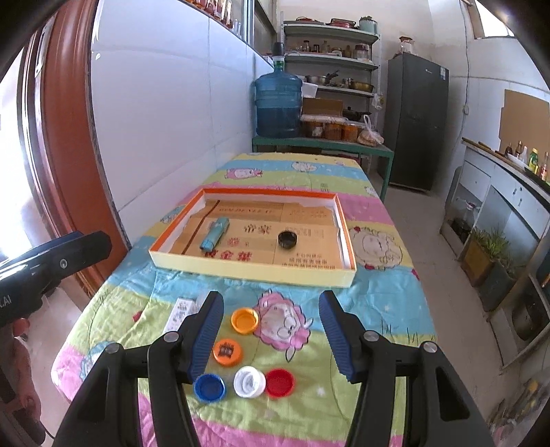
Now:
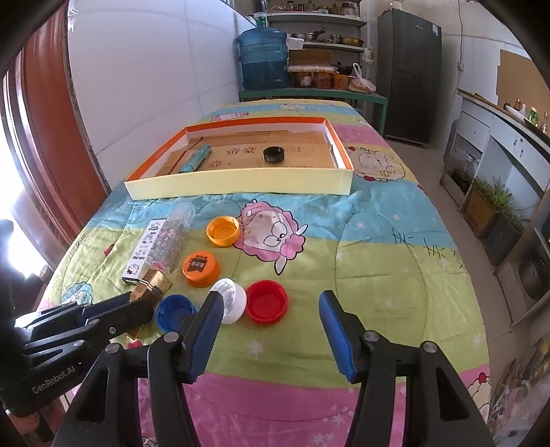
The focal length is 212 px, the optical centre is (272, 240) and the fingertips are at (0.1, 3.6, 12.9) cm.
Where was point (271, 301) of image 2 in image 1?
[282, 383]
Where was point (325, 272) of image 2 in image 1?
[323, 362]
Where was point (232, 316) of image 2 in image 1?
[254, 394]
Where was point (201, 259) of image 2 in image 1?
[229, 346]
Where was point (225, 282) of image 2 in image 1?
[249, 370]
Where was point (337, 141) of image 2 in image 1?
[344, 227]
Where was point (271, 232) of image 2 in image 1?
[283, 324]
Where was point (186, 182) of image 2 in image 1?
[210, 266]
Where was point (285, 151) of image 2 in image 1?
[297, 236]
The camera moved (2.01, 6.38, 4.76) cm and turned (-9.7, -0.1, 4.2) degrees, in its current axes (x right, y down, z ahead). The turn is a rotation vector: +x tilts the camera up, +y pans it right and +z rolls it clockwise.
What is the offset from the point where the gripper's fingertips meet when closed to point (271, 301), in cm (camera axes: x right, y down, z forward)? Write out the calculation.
Same point in image 1: (282, 383)
Lens distortion: too large to triangulate
Estimated depth ≈ 14.6 cm
Right of the camera ≈ -0.1 cm
Down from the camera ≈ 4.4 cm
Offset = (right, down, depth) − fingertips = (-0.1, 4.4, 14.6) − (0.1, 3.6, 12.9) = (-0.2, 0.8, 1.7) cm
Would the fingertips close on that exact spot? maybe
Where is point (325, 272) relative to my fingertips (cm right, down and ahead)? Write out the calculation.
Same point in image 1: (323, 362)
Lens distortion: too large to triangulate
Estimated depth ≈ 16.4 cm
Right of the camera ≈ 4.2 cm
Down from the camera ≈ 2.6 cm
Offset = (right, down, depth) − fingertips = (4.2, 2.6, 16.4) − (0.1, 3.6, 12.9) = (4.1, -1.0, 3.5) cm
Would the fingertips close on that exact spot? no
